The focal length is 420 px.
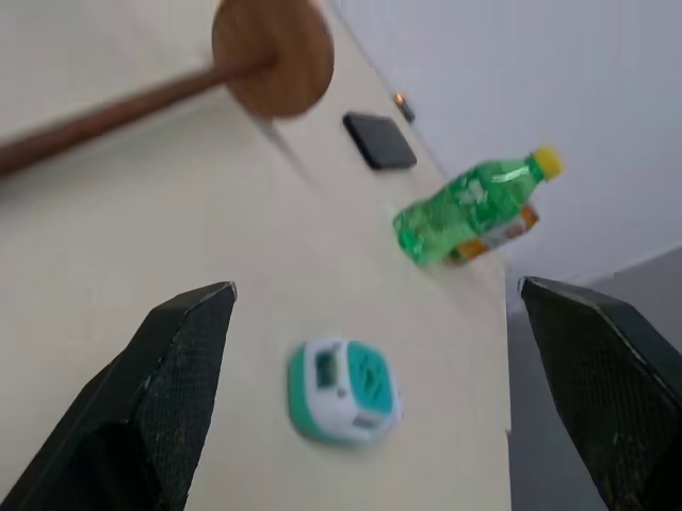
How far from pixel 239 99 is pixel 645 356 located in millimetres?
291

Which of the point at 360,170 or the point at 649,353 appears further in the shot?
the point at 360,170

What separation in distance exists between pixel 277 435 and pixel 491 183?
0.932 feet

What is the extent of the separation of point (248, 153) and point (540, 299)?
24.4 cm

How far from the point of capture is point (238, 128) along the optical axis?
30.0 cm

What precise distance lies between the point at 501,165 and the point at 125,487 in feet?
1.263

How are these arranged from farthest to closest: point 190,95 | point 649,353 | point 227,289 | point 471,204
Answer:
1. point 471,204
2. point 190,95
3. point 227,289
4. point 649,353

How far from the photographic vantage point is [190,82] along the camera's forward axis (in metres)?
0.214

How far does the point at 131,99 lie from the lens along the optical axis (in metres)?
0.188

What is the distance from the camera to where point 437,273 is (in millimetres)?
472

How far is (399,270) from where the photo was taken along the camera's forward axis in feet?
1.334

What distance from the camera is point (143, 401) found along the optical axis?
59 millimetres

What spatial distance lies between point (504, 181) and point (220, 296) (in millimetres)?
340

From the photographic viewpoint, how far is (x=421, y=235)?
414 mm

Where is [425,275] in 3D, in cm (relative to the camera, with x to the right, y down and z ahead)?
(9.8, 2.2, 44.8)

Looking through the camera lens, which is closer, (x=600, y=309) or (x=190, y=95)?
(x=600, y=309)

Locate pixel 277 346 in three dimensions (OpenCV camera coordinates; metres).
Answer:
(-0.031, 0.051, 0.233)

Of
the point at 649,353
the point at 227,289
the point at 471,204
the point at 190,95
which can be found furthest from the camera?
the point at 471,204

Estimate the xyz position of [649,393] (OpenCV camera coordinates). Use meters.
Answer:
(0.047, 0.021, 0.061)

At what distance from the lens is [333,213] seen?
1.171 feet

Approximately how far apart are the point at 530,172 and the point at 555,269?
0.462m

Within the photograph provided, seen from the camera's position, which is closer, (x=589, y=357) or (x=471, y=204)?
(x=589, y=357)

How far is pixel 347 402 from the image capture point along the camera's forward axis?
20.5 centimetres
